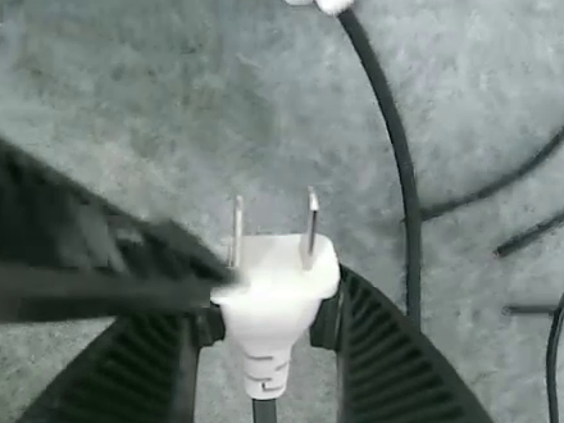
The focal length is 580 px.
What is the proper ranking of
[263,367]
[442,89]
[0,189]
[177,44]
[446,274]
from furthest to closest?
[446,274], [442,89], [177,44], [263,367], [0,189]

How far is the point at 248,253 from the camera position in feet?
0.36

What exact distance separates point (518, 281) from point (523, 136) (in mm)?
60

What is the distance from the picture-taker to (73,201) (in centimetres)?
6.3

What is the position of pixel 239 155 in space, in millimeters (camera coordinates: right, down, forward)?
(-15, -19, 198)

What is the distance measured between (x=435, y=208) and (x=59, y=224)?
0.18 m

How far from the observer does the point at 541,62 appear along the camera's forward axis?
0.701ft

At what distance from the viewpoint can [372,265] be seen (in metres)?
0.22

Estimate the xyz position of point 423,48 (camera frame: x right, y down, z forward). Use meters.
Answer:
(0.050, -0.058, 0.202)

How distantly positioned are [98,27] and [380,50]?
3.66 inches

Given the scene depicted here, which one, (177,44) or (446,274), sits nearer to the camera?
(177,44)

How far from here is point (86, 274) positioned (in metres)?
0.06

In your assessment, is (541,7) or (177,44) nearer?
(177,44)

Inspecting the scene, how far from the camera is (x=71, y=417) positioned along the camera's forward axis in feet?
0.28

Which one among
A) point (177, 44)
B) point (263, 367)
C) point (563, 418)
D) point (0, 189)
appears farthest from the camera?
point (563, 418)

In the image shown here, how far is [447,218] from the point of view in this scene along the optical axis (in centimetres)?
22.2

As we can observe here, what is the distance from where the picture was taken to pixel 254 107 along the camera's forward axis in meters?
0.20

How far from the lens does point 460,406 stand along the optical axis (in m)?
0.09

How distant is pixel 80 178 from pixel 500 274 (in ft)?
0.54

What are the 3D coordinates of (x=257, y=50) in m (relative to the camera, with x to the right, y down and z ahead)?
(-0.008, -0.053, 0.190)

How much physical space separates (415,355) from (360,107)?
0.397ft

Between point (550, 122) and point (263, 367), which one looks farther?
point (550, 122)

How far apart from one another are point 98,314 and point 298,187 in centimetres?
14.4
